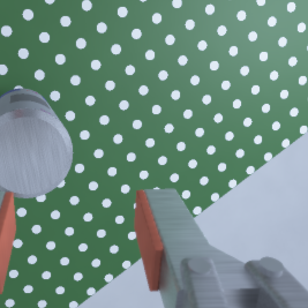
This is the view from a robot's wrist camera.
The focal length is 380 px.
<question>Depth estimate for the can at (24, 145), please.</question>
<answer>Looks like 20 centimeters.</answer>
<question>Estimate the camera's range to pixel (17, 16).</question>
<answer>It's about 30 centimeters away.</answer>
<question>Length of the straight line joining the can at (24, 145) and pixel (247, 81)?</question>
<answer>Estimated: 26 centimeters.</answer>
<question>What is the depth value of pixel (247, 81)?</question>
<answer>It's roughly 40 centimeters from the lens.</answer>
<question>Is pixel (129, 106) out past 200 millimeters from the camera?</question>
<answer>yes</answer>
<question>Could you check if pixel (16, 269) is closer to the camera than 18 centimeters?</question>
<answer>no</answer>
